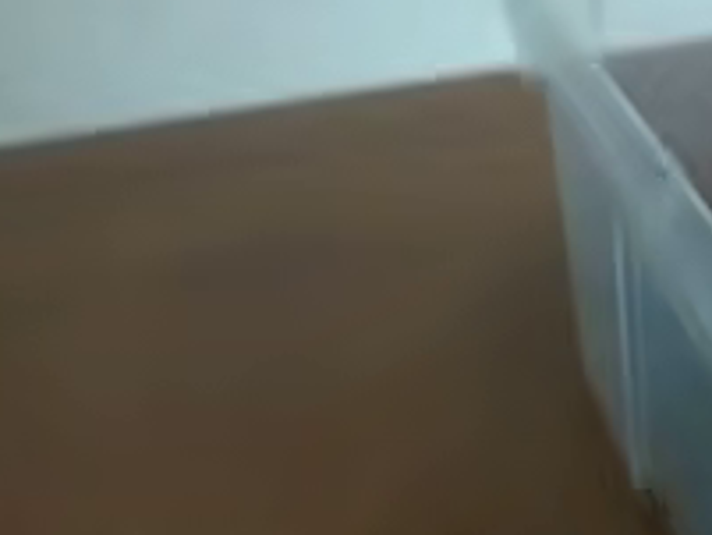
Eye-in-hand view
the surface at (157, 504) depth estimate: 370 mm
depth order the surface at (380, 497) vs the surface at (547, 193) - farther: The surface at (547, 193)
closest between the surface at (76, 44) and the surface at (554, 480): The surface at (554, 480)
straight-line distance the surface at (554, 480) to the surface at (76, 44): 376 mm
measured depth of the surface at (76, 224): 541 mm
